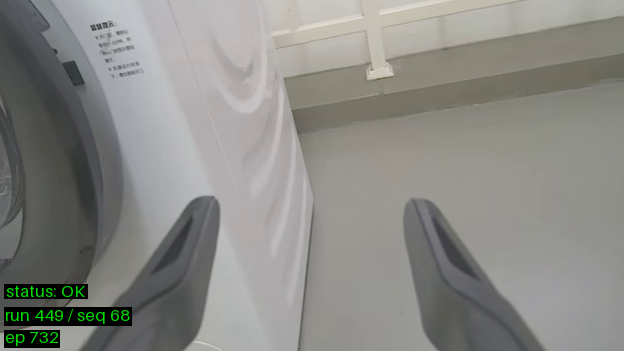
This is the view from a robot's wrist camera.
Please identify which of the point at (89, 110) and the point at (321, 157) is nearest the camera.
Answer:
The point at (89, 110)
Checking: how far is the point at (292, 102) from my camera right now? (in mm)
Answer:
Roughly 1284 millimetres
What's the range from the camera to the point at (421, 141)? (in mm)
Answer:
Roughly 1105 millimetres
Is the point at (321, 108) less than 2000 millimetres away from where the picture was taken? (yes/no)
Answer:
Yes
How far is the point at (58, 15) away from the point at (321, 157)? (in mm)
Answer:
Roughly 822 millimetres
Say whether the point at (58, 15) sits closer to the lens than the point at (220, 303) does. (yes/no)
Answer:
Yes
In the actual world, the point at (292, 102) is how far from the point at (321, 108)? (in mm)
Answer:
Roughly 90 millimetres
